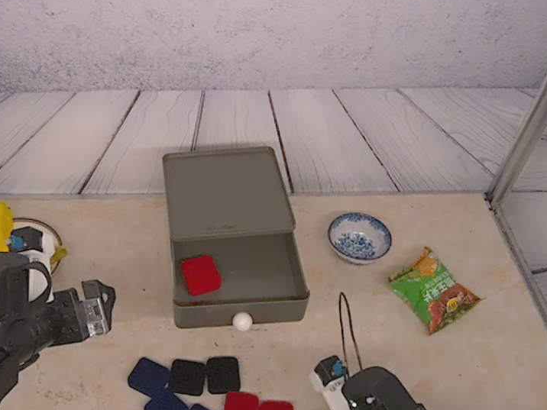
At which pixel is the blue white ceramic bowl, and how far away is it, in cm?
(360, 240), 113.8 cm
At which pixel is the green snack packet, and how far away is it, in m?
(428, 286), 1.012 m
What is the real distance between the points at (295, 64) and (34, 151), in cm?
54.6
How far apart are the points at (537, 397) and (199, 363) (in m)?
0.565
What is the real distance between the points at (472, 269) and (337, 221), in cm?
27.2
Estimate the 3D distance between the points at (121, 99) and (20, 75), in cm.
18.8
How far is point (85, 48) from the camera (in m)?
1.018
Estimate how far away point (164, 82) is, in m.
1.070
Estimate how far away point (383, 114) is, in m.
1.124
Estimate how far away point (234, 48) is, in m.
1.018
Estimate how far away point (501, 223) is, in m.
1.247
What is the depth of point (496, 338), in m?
1.013
